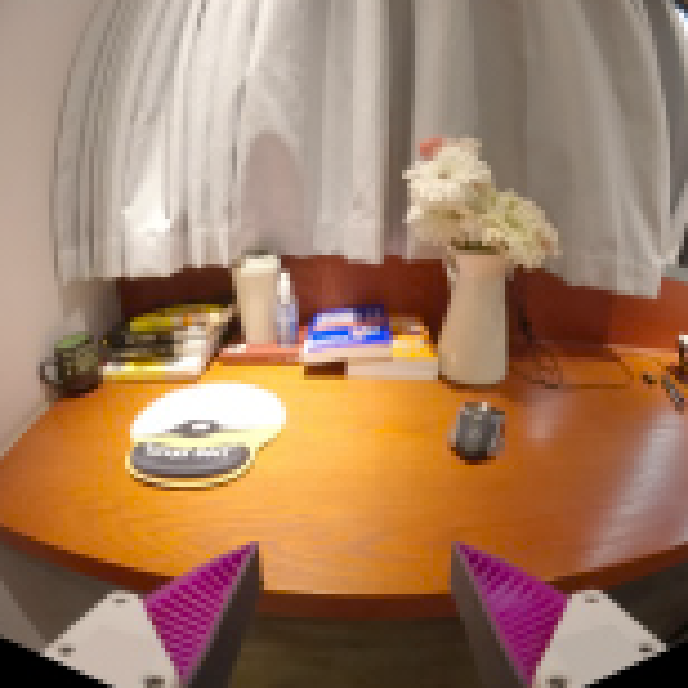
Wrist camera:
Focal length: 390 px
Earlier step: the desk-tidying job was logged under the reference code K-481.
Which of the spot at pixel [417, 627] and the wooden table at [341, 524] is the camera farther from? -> spot at pixel [417, 627]
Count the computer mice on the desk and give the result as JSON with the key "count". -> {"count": 1}
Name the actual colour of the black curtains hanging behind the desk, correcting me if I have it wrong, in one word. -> White
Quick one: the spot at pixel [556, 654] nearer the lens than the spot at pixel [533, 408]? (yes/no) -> Yes.
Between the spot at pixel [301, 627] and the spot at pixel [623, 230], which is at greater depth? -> spot at pixel [301, 627]
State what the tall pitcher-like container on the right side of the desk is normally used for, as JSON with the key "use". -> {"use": "holding flowers or pouring liquids"}
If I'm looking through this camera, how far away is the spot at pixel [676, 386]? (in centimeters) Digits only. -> 61.3
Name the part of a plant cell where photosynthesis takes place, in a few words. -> The chloroplast
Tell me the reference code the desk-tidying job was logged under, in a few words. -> K-481
